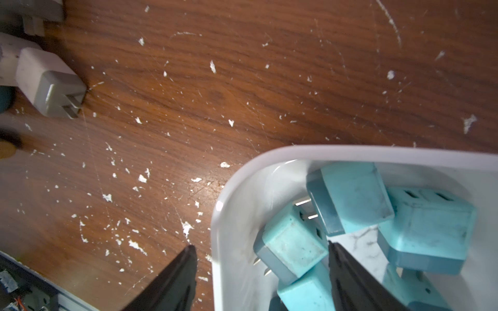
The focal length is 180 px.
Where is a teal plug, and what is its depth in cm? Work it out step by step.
Pixel: (422, 240)
Edge pixels: (415, 269), (435, 190)
Span in pixels = sqrt((435 - 415)**2 + (269 - 190)**2) = 81 px
Actual span ~ 5.1 cm
Distance from the camera = focal length * actual span / span in pixels = 180 * 5.1 / 81 = 11.3 cm
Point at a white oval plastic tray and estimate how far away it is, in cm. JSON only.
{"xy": [272, 187], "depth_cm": 15.1}
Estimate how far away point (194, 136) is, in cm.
16.2
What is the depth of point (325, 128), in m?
0.134
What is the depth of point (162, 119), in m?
0.166
